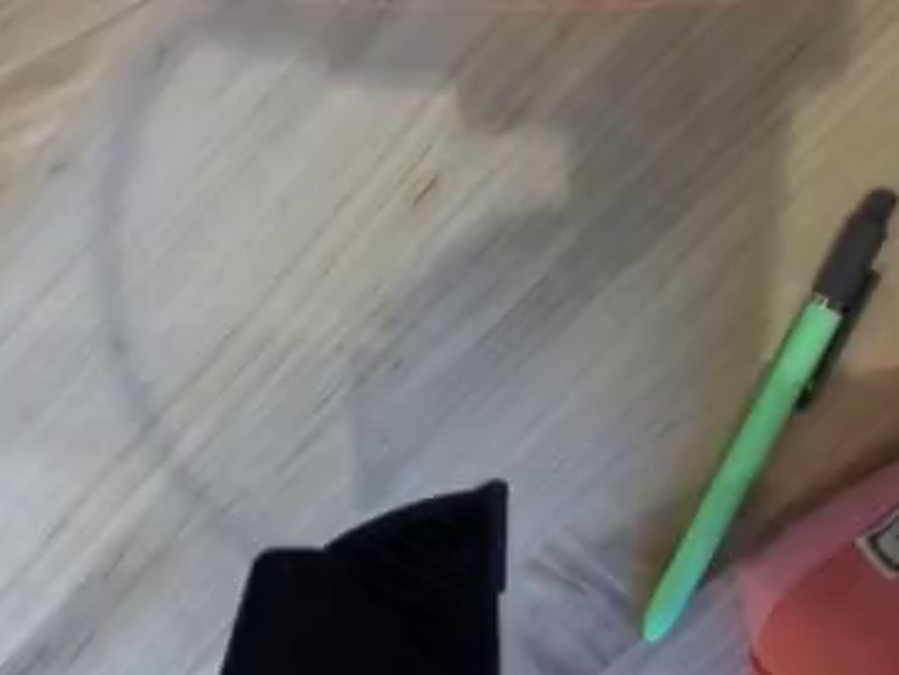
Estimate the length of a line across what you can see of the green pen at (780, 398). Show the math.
Real size: about 14.7 cm
Endpoints: (650, 640), (891, 193)
Size in the image = sqrt((891 - 650)^2 + (640 - 193)^2) = 508 px
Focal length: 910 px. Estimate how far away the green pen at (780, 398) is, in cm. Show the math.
Distance from the camera = focal length * real size / size in the image = 910 * 14.7 / 508 = 26.3 cm
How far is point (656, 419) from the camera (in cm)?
27.1
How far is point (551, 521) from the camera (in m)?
0.280
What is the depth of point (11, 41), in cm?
24.4
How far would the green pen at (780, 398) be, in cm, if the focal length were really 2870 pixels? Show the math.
Distance from the camera = focal length * real size / size in the image = 2870 * 14.7 / 508 = 83.0 cm
